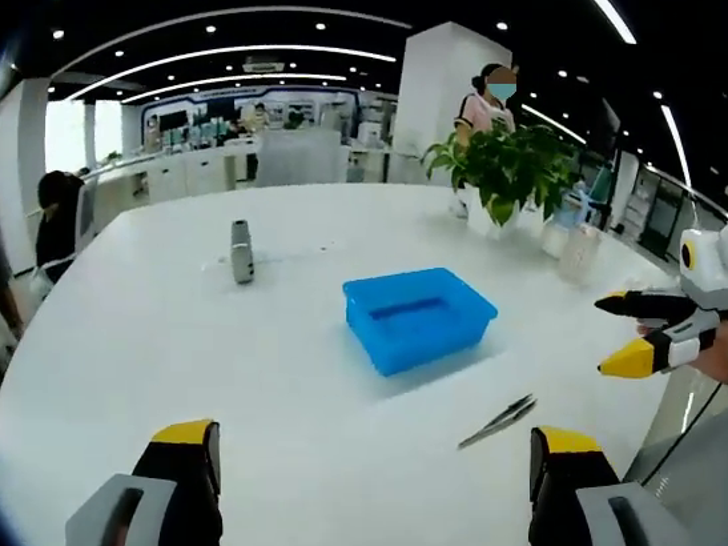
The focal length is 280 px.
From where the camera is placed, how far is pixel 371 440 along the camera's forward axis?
22.5 cm

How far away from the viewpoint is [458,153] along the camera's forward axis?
64.8cm

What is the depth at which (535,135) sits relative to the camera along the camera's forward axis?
54.2 centimetres

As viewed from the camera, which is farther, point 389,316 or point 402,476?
point 389,316

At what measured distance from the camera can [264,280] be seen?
436 mm

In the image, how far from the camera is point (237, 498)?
15.7cm

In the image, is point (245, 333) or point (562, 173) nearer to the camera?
point (245, 333)

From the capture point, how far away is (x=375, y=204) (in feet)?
2.761

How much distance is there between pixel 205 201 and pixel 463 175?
78.4 centimetres

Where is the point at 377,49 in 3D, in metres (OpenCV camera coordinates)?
(0.160, -3.738, 3.602)

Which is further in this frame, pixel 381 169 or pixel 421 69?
pixel 381 169

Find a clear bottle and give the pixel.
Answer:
(578, 247)

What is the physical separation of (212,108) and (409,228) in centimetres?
503.9

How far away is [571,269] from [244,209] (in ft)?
2.852

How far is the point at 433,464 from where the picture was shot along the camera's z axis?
20.4 cm

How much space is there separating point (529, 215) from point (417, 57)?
289.4 cm

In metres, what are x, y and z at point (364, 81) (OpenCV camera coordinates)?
(-0.049, -3.679, 4.500)

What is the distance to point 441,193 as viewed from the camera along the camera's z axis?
109.2cm
